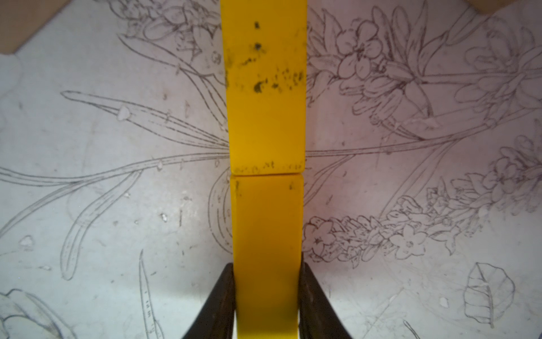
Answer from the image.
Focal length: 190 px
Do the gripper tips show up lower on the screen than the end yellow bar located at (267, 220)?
Yes
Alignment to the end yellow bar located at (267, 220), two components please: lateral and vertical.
Left 0 mm; up 34 mm
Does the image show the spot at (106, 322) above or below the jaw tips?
Below
